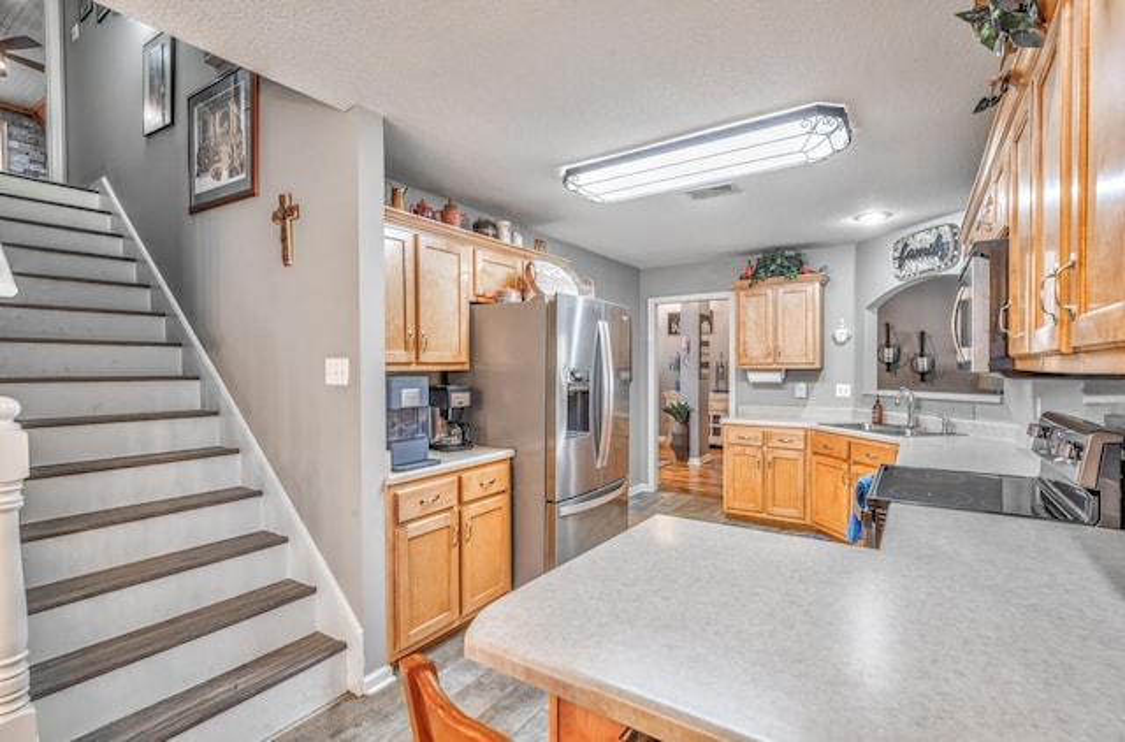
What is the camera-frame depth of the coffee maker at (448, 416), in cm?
311.1
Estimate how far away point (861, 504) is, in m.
2.357
